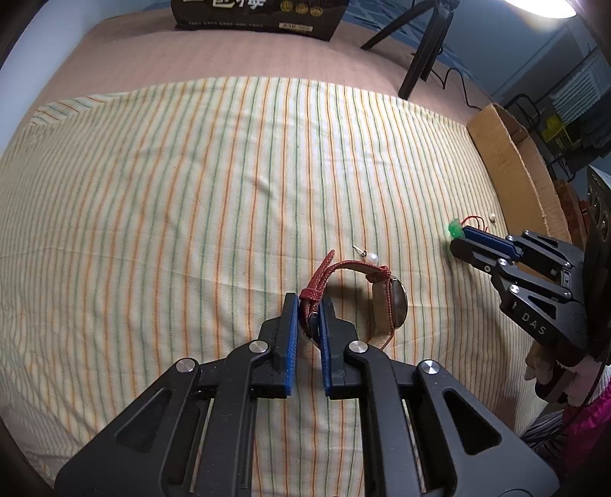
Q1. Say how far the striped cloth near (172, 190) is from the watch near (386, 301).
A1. ~15.0 centimetres

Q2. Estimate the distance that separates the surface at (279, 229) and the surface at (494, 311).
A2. ~22.7 centimetres

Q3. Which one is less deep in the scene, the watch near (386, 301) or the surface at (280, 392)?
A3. The surface at (280, 392)

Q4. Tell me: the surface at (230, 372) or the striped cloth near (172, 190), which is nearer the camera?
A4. The surface at (230, 372)

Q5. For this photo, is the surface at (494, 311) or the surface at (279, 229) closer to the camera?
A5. The surface at (279, 229)

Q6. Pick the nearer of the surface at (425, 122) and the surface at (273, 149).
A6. The surface at (273, 149)

